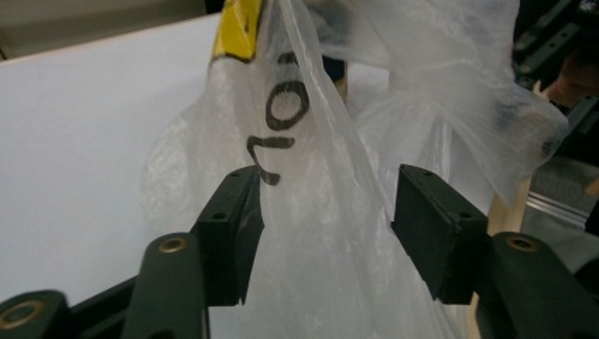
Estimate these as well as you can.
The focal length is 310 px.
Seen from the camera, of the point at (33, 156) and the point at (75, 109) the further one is the point at (75, 109).
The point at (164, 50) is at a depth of 41.4 cm.
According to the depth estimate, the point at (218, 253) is 7.3 cm from the camera.
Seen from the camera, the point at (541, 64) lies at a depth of 21.1 cm.
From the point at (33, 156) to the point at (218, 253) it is 25.4 cm.
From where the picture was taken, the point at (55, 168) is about 23.0 cm away.
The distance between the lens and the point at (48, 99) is 30.1 cm.
